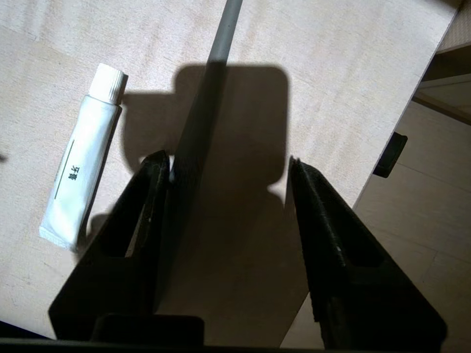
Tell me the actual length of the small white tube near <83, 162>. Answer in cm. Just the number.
7.3
